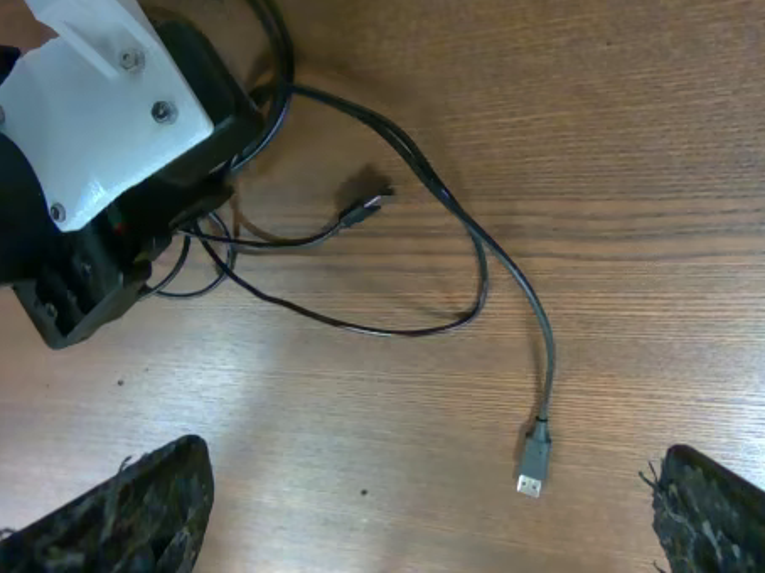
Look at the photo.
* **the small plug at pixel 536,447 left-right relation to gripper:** right
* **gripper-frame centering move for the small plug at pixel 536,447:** 51 mm to the right, 140 mm down
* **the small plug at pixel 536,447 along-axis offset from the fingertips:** 158 mm
